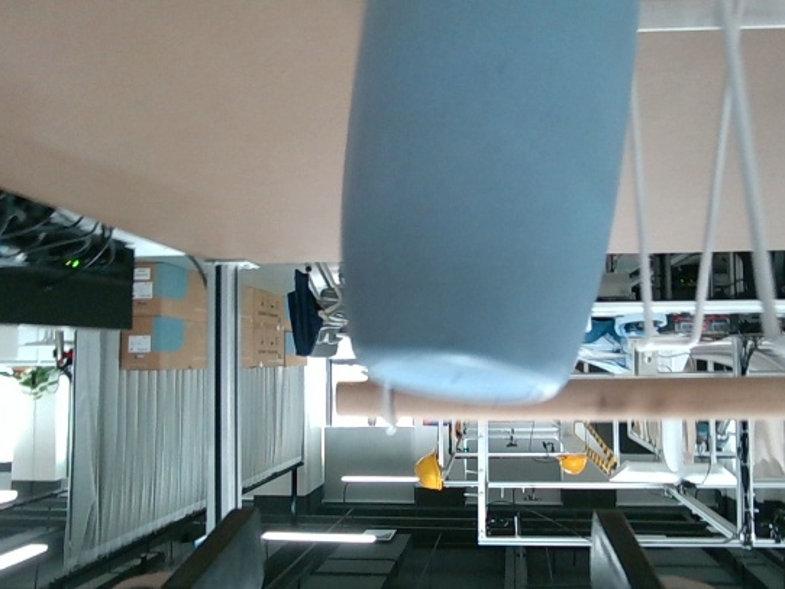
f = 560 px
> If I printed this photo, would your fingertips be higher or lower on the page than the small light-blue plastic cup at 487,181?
lower
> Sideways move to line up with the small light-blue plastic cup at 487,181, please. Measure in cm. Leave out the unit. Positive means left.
-1.6
